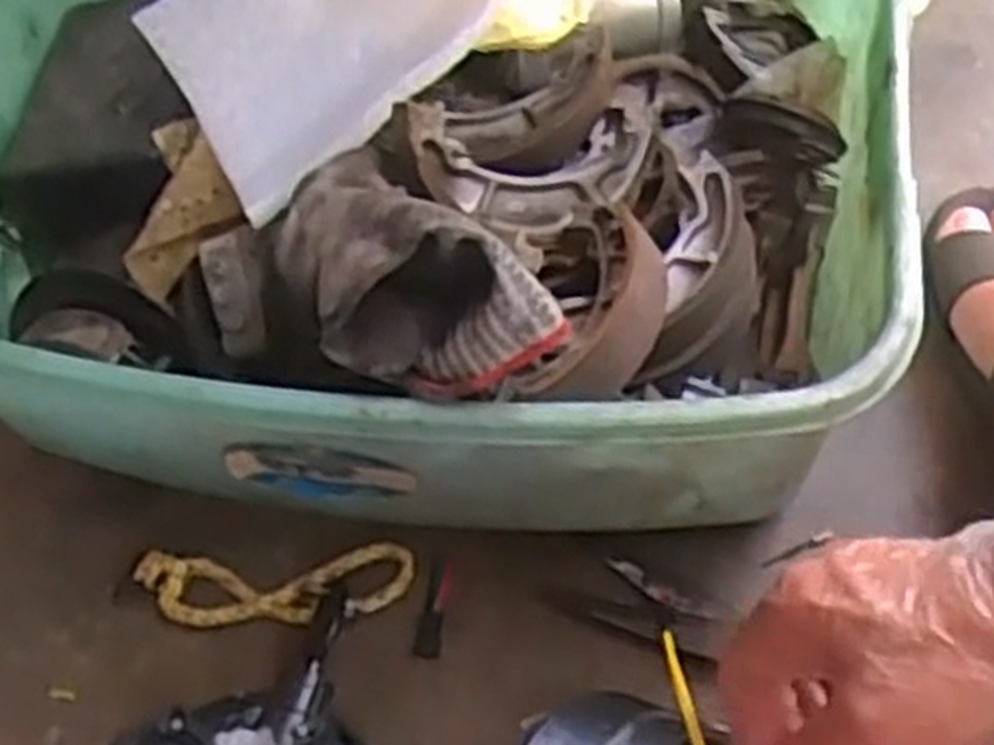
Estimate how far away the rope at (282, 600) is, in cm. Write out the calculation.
Edges: (132, 581), (415, 570)
Real span ≈ 12.6 cm
Span in pixels = √((415 - 132)² + (581 - 570)²) = 283 px
Focal length ≈ 1240 px
Distance from the camera = focal length · real span / span in pixels = 1240 · 12.6 / 283 = 55.2 cm
